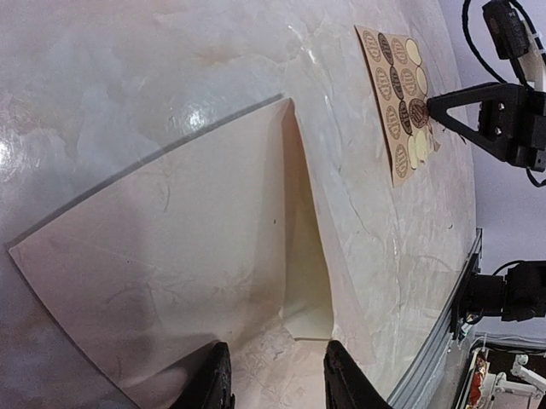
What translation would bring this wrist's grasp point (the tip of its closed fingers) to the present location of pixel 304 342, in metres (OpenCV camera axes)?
(0.013, 0.012, 0.035)

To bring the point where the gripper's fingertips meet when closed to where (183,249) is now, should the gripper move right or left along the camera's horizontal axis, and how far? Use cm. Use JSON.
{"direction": "left", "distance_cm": 2.9}

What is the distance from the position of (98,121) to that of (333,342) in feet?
0.316

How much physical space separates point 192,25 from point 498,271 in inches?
28.73

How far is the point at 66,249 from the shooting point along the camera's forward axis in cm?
6.5

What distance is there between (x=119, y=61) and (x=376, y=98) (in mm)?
160

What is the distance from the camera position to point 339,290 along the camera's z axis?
0.149 metres

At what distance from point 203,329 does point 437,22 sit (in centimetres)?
53.4

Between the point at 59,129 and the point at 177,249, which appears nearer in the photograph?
the point at 59,129

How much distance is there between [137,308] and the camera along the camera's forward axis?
0.256 feet

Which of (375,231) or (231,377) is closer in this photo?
(231,377)

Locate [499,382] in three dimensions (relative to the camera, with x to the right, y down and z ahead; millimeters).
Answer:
(971, 762, 879)

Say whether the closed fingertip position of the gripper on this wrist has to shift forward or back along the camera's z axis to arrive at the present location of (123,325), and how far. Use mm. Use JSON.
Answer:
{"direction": "back", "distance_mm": 20}

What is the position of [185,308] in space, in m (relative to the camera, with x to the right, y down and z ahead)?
(-0.028, 0.033, 0.089)

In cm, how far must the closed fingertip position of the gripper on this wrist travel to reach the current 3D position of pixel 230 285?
2.9

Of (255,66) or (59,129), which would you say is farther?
(255,66)

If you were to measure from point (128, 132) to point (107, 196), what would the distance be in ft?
0.062

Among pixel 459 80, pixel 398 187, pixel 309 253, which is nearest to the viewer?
pixel 309 253

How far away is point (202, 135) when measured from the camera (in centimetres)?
9.5

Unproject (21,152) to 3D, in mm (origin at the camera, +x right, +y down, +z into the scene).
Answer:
(-63, -13, 56)

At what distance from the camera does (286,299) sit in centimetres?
12.0

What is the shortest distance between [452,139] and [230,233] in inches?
14.72

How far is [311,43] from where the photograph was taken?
0.445ft

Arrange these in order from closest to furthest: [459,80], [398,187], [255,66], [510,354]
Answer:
[255,66] → [398,187] → [459,80] → [510,354]

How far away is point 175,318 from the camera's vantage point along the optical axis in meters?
0.086

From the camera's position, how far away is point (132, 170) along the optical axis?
78 millimetres

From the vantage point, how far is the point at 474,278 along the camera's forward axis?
0.408 metres
